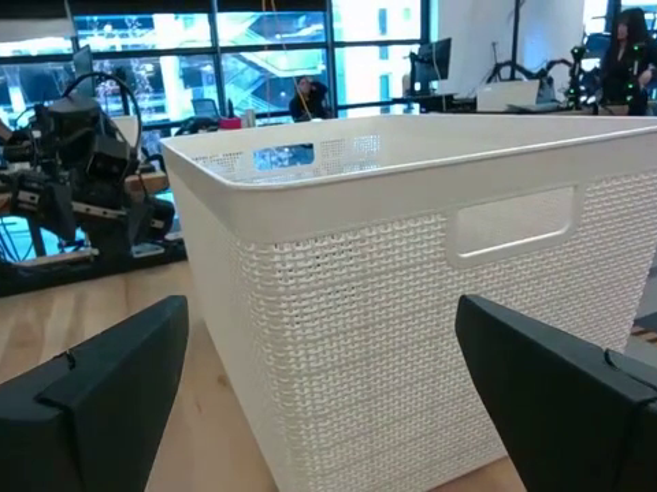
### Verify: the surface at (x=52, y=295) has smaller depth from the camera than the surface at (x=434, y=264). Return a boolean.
False

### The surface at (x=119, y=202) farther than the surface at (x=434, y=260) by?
About 0.316 meters.

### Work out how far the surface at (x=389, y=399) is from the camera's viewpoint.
About 0.251 meters.

